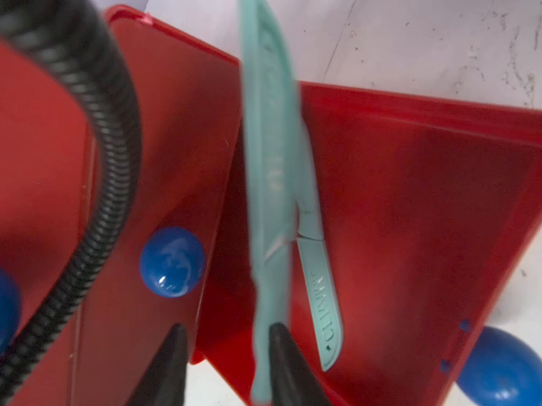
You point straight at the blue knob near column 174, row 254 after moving 0.02 m left and 0.02 m up.
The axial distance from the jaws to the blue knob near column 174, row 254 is 0.02 m.
